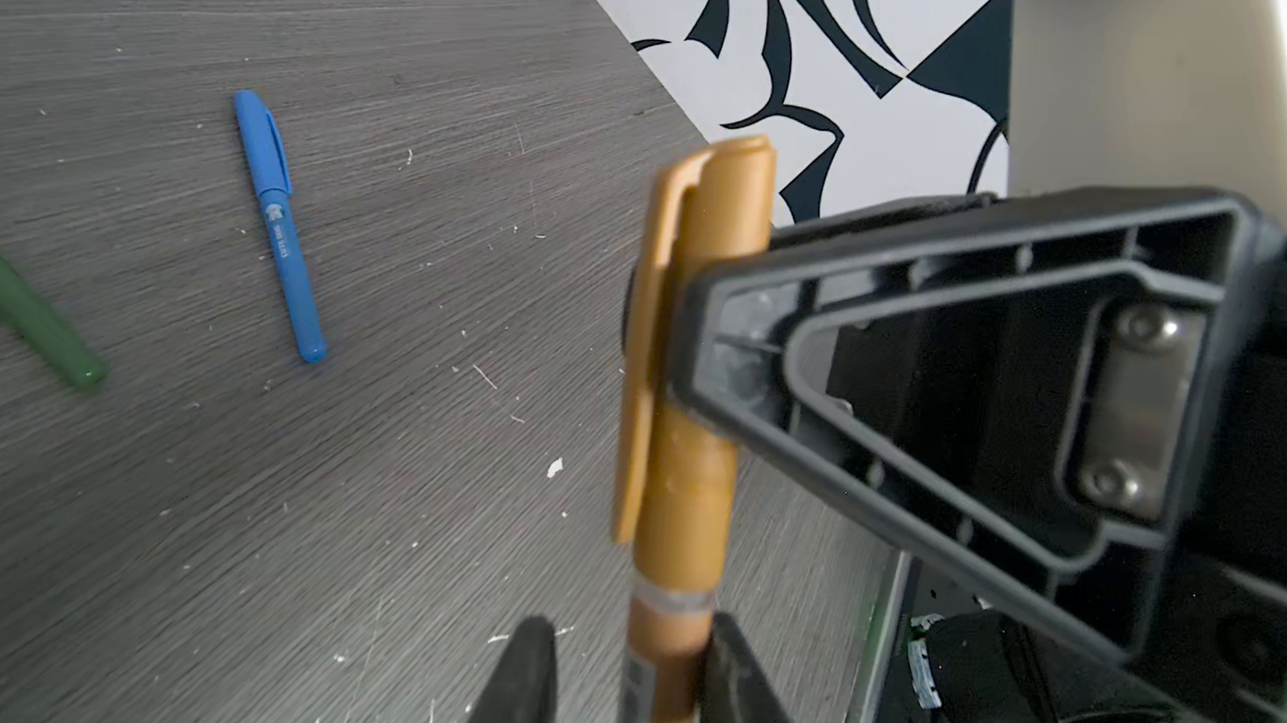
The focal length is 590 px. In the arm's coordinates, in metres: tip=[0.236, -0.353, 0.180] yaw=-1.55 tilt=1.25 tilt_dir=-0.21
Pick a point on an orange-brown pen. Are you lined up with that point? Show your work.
Orange-brown pen: pixel (660, 669)
Where the gripper would land, going straight down: (615, 654)
Gap right in the picture ~ -0.003 m
Gap up in the picture ~ -0.005 m
Picture right, in the arm's axes = (cos(yaw), sin(yaw)) = (cos(-1.55), sin(-1.55)) = (0.021, -1.000)
Picture up, in the arm's axes = (-sin(yaw), cos(yaw)) = (1.000, 0.021)
Move = gap right * picture right + gap up * picture up = -0.003 * (0.021, -1.000) + (-0.005) * (1.000, 0.021) = (-0.005, 0.003) m
Goal = tip + move = (0.236, -0.353) + (-0.005, 0.003) = (0.231, -0.350) m
Distance to move = sqrt((-0.005)**2 + 0.003**2) = 0.006 m
Lined up (within 0.02 m)? 0.006 < 0.02, so yes
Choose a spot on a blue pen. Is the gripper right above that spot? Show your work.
Blue pen: pixel (262, 143)
Where the gripper would land, going straight down: (615, 654)
Gap right in the picture ~ -0.106 m
Gap up in the picture ~ 0.223 m
Picture right, in the arm's axes = (cos(yaw), sin(yaw)) = (cos(-1.55), sin(-1.55)) = (0.021, -1.000)
Picture up, in the arm's axes = (-sin(yaw), cos(yaw)) = (1.000, 0.021)
Move = gap right * picture right + gap up * picture up = -0.106 * (0.021, -1.000) + 0.223 * (1.000, 0.021) = (0.221, 0.111) m
Goal = tip + move = (0.236, -0.353) + (0.221, 0.111) = (0.457, -0.242) m
Distance to move = sqrt(0.221**2 + 0.111**2) = 0.247 m
Lined up (within 0.02 m)? 0.247 >= 0.02, so no
